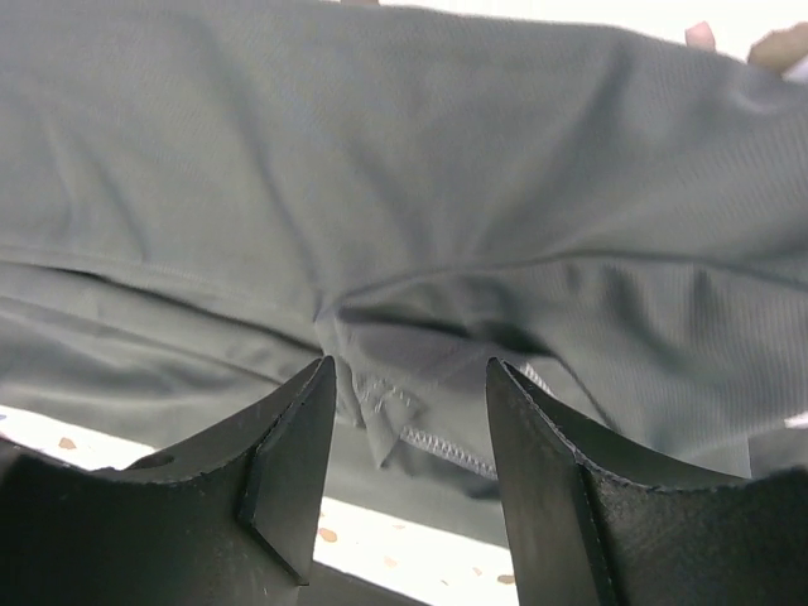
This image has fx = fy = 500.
How far are you from the grey shirt near column 417, row 163? Measure from the fingertips. Answer in centimetres. If it isn't there, say 'absent'. Answer: 6.6 centimetres
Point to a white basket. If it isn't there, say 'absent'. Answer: absent
